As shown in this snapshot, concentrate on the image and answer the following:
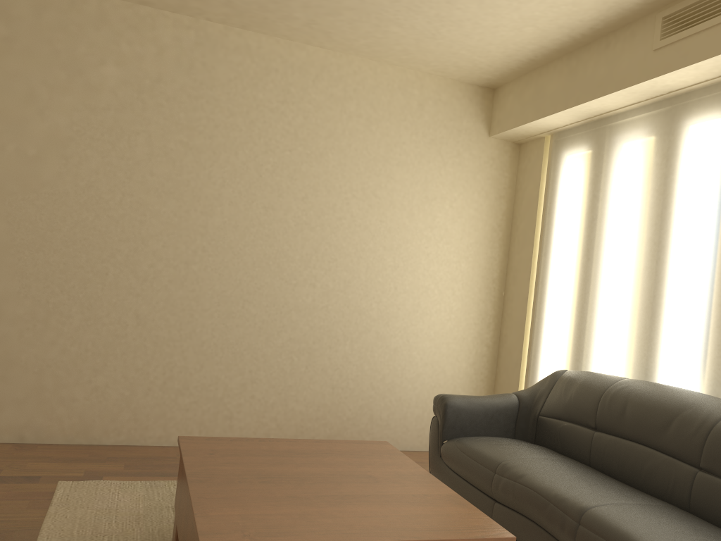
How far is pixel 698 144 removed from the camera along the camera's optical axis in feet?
11.5

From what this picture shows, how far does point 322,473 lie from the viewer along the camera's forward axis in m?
2.57

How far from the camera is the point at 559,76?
14.2 ft

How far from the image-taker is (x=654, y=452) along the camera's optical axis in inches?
119

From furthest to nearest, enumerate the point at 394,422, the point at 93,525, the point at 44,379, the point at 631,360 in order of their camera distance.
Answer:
the point at 394,422 > the point at 44,379 > the point at 631,360 > the point at 93,525

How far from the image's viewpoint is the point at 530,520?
2.92 m

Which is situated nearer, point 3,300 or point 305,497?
point 305,497

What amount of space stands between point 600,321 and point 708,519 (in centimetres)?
159

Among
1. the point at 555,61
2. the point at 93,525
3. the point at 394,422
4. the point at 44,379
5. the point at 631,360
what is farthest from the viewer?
the point at 394,422

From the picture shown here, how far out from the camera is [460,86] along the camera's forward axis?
5075 mm

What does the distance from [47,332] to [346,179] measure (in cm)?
233

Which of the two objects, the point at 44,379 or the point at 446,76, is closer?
the point at 44,379

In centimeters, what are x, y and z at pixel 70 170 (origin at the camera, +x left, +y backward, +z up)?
(192, -413, 66)

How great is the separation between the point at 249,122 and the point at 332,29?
0.87 meters

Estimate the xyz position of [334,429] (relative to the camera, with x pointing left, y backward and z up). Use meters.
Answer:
(0.20, -4.77, -1.21)

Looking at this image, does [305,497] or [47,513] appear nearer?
[305,497]

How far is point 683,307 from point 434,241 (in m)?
2.00

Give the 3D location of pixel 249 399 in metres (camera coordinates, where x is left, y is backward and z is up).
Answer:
(0.81, -4.55, -0.94)

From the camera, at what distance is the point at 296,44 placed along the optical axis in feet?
15.2

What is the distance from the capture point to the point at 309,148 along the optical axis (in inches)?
184

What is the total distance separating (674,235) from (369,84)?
2456mm

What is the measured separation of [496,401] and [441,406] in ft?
1.24

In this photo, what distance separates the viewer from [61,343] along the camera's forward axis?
163 inches
